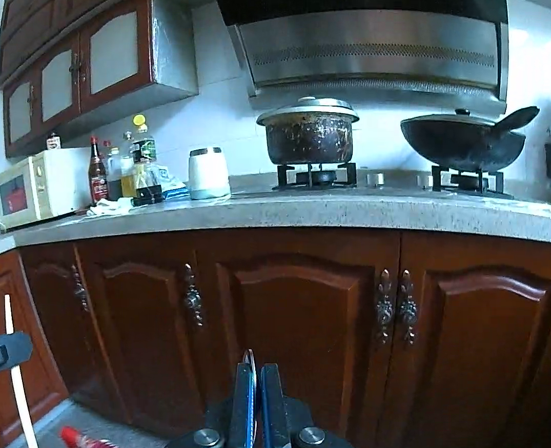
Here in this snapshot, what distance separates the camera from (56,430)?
84.5 centimetres

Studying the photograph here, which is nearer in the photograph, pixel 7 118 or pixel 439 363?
pixel 439 363

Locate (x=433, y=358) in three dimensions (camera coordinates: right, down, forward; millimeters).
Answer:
(317, 243, 524)

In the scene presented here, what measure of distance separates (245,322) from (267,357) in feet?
0.298

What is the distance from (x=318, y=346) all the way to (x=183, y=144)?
970 mm

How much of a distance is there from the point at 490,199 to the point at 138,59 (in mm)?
1075

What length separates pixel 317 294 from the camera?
0.579 metres

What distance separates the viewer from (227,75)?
1126 millimetres

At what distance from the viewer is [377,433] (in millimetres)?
588

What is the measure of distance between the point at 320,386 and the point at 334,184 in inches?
19.50

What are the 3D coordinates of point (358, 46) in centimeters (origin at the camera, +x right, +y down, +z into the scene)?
(26.9, -58.1, 88.0)

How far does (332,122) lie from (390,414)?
666 millimetres

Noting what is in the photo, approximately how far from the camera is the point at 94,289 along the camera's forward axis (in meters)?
0.765

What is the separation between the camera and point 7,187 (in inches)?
42.30

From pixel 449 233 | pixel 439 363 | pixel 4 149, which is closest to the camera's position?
pixel 449 233

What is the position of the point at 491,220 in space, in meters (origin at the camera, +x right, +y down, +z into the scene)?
(0.358, -0.027, 0.439)

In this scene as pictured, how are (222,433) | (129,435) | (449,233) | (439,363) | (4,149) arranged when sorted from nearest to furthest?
(222,433) < (449,233) < (439,363) < (129,435) < (4,149)

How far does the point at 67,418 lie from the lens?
3.018 ft

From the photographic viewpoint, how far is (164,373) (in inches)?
29.47

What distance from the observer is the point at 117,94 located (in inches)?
37.57

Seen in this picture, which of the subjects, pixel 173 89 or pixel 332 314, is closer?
pixel 332 314

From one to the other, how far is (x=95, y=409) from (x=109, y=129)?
48.95 inches

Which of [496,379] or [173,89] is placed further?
[173,89]
